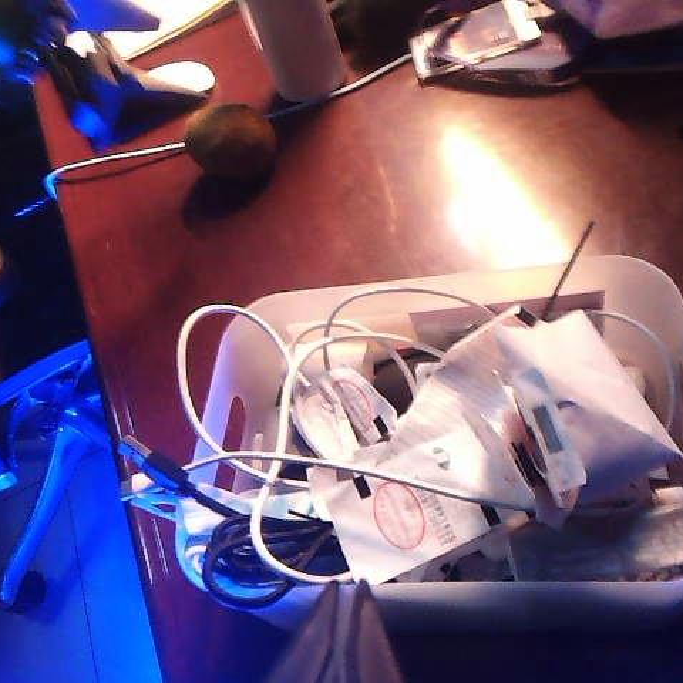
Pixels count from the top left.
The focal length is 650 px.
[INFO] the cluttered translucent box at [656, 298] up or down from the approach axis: down
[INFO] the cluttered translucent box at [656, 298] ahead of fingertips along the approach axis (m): 0.207
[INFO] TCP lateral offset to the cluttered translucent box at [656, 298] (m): right: 0.120
